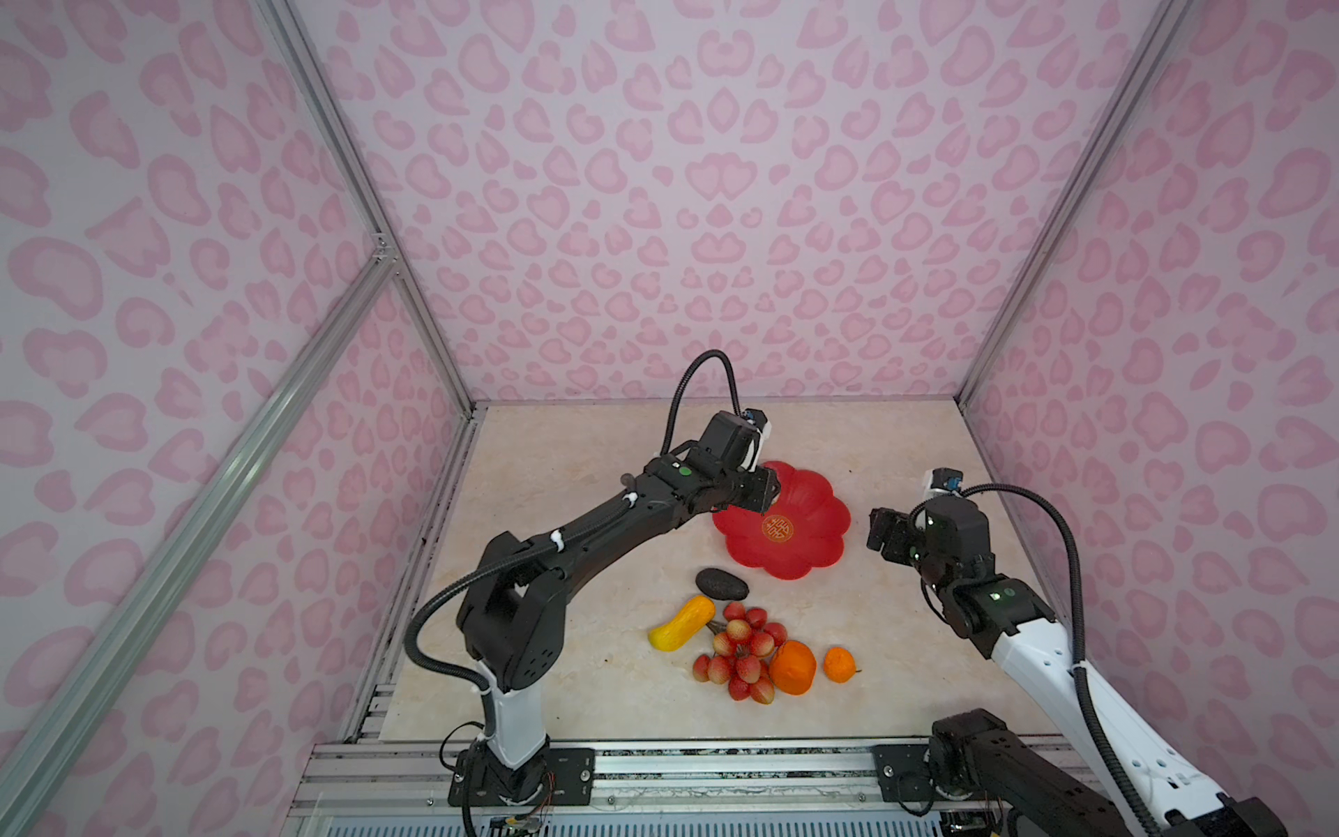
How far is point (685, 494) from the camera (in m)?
0.61
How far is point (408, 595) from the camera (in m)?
0.97
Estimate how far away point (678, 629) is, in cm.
84.8
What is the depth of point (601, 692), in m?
0.83
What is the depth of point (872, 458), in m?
1.13
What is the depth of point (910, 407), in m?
1.22
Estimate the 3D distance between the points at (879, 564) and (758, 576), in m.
0.23
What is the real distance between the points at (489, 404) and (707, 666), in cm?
80.4
